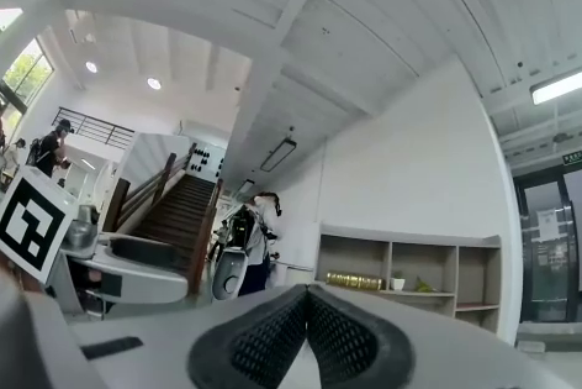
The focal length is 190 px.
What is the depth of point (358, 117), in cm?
221.6
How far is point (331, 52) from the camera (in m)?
1.469
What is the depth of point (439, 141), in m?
1.172
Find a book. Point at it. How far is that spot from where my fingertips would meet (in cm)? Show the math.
Where the fingertips would meet: at (300, 284), depth ≈ 10.7 cm
Book: at (349, 280), depth ≈ 68.9 cm
Forward = object depth − fingertip depth = 68.9 − 10.7 = 58.2 cm
Right of the fingertips ≈ 15.7 cm
Down from the fingertips ≈ 27.7 cm
Total distance = √(forward² + right² + down²) = √(58.2² + 15.7² + 27.7²) = 66.3 cm
